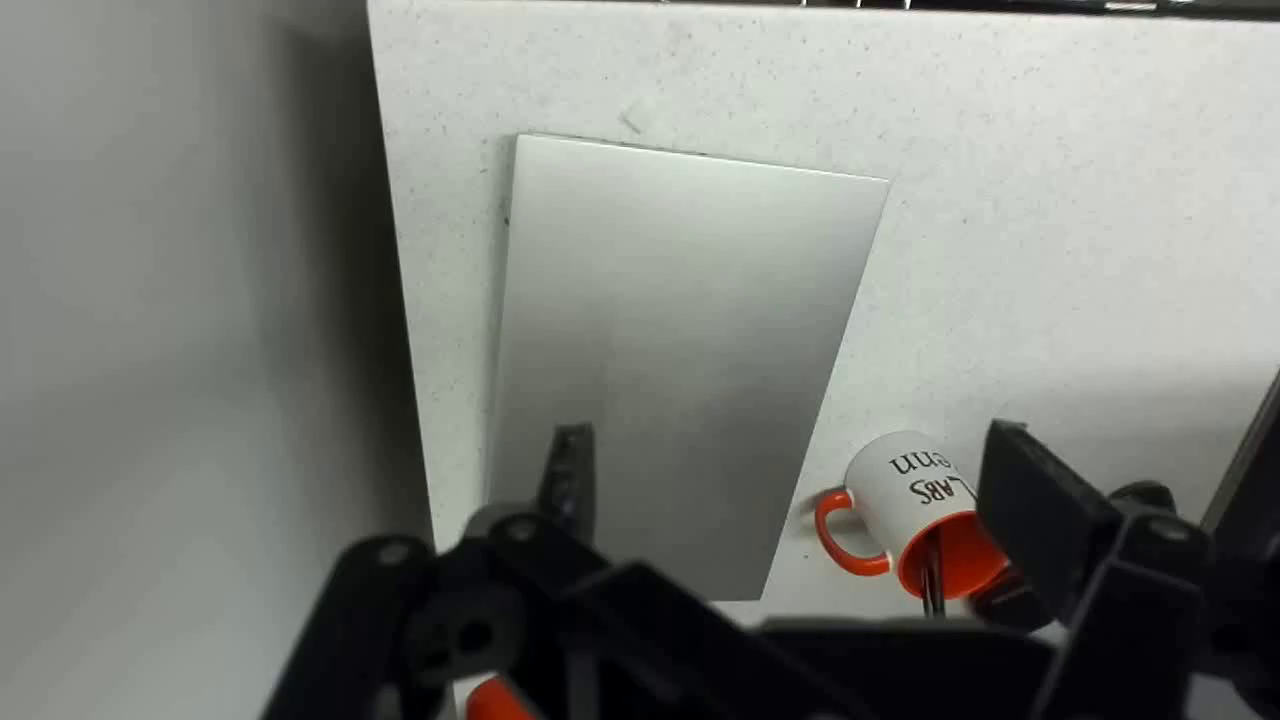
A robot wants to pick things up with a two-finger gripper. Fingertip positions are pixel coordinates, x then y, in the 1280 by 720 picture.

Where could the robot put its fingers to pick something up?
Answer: [[888, 580], [988, 526]]

